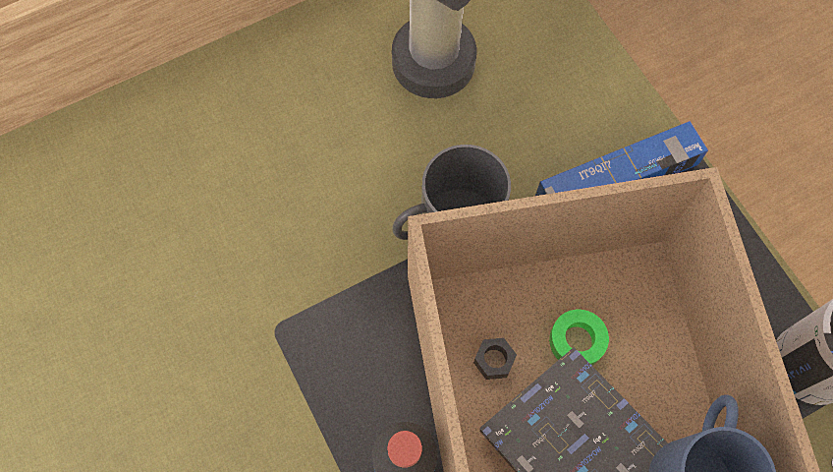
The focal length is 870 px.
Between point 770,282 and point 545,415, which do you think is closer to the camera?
point 545,415

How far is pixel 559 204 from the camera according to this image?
32.25 inches

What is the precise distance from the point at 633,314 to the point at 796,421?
9.32 inches

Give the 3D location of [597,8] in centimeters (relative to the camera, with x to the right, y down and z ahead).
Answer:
(46.5, -58.3, 222.7)

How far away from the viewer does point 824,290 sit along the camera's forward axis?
1.953 m

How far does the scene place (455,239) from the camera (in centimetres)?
85.7

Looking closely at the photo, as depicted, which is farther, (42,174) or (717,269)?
(42,174)

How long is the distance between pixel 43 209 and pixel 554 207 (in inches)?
22.86

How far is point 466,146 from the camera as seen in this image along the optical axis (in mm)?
904

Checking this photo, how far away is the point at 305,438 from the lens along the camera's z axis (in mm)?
901

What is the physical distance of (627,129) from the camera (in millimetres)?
1039

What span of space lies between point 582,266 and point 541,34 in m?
0.310

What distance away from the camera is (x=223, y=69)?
106.3 cm

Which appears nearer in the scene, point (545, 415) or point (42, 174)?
point (545, 415)

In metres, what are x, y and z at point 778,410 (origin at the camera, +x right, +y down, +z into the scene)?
(0.318, 0.153, 0.763)

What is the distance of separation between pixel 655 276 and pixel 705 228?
0.408ft

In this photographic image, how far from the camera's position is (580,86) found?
41.74 inches
